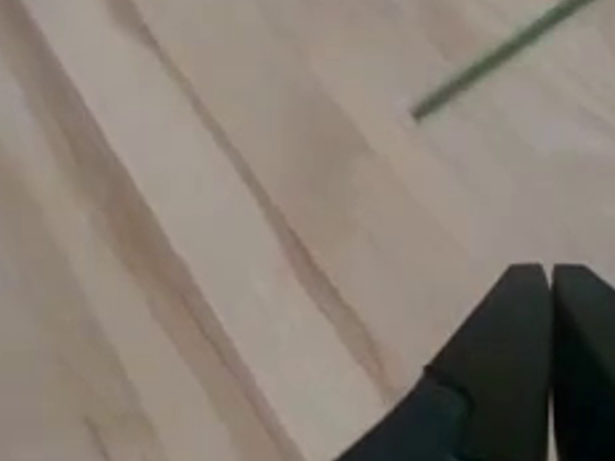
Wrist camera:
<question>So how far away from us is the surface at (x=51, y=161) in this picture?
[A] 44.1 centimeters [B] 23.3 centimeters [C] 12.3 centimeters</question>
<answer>[A] 44.1 centimeters</answer>
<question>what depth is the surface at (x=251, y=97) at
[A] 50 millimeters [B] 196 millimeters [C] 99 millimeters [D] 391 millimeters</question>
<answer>[D] 391 millimeters</answer>
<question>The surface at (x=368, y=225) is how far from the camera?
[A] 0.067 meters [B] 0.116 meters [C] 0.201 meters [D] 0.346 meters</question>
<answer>[D] 0.346 meters</answer>
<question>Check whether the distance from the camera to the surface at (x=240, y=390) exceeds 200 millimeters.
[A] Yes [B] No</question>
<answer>[A] Yes</answer>
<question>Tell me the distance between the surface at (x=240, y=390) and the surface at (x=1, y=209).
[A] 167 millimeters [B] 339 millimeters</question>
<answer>[A] 167 millimeters</answer>
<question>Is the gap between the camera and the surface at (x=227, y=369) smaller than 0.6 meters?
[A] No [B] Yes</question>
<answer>[B] Yes</answer>
